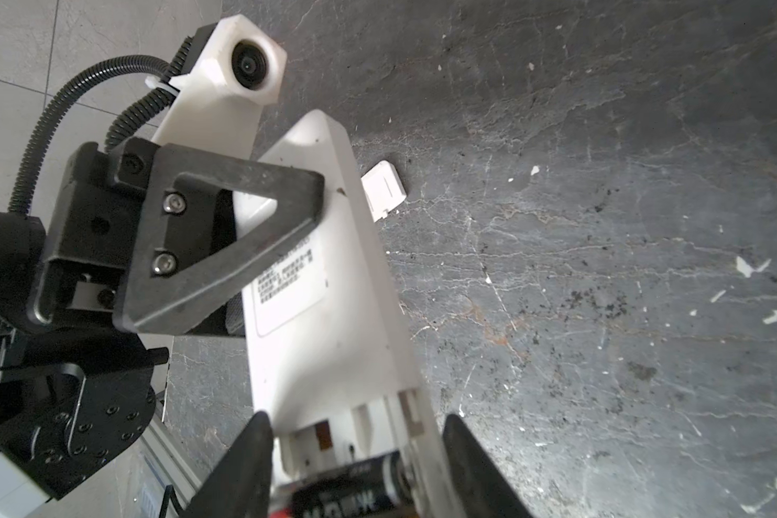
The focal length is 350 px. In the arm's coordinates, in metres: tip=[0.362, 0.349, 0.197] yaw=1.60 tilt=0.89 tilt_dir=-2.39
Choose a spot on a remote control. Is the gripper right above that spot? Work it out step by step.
Remote control: pixel (328, 326)
Spot straight below the gripper: (355, 428)
Error right in the image ≈ -0.002 m
Error up in the image ≈ 0.025 m
Image right, in the arm's axes = (cos(yaw), sin(yaw)) = (cos(1.60), sin(1.60)) = (-0.029, 1.000)
Image up, in the arm's axes = (-sin(yaw), cos(yaw)) = (-1.000, -0.029)
Move = error right · image right + error up · image up = -0.002 · (-0.029, 1.000) + 0.025 · (-1.000, -0.029) = (-0.025, -0.003) m
Target = tip + move = (0.362, 0.349) + (-0.025, -0.003) = (0.337, 0.346) m
Distance to move = √((-0.025)² + (-0.003)²) = 0.025 m
Lined up (within 0.02 m)? 0.025 ≥ 0.02, so no
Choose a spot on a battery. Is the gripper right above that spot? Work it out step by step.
Battery: pixel (345, 493)
Spot straight below the gripper: (355, 428)
Error right in the image ≈ 0.006 m (measured parallel to the ground, though from here the point appears left of the landing spot)
Error up in the image ≈ -0.008 m
Image right, in the arm's axes = (cos(yaw), sin(yaw)) = (cos(1.60), sin(1.60)) = (-0.029, 1.000)
Image up, in the arm's axes = (-sin(yaw), cos(yaw)) = (-1.000, -0.029)
Move = error right · image right + error up · image up = 0.006 · (-0.029, 1.000) + (-0.008) · (-1.000, -0.029) = (0.008, 0.006) m
Target = tip + move = (0.362, 0.349) + (0.008, 0.006) = (0.370, 0.355) m
Distance to move = √(0.008² + 0.006²) = 0.010 m
Lined up (within 0.02 m)? 0.010 < 0.02, so yes
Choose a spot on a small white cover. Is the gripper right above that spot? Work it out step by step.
Small white cover: pixel (384, 189)
Spot straight below the gripper: (355, 428)
Error right in the image ≈ -0.107 m (measured parallel to the ground, though from here the point appears right of the landing spot)
Error up in the image ≈ 0.115 m
Image right, in the arm's axes = (cos(yaw), sin(yaw)) = (cos(1.60), sin(1.60)) = (-0.029, 1.000)
Image up, in the arm's axes = (-sin(yaw), cos(yaw)) = (-1.000, -0.029)
Move = error right · image right + error up · image up = -0.107 · (-0.029, 1.000) + 0.115 · (-1.000, -0.029) = (-0.112, -0.110) m
Target = tip + move = (0.362, 0.349) + (-0.112, -0.110) = (0.250, 0.239) m
Distance to move = √((-0.112)² + (-0.110)²) = 0.157 m
Lined up (within 0.02 m)? 0.157 ≥ 0.02, so no
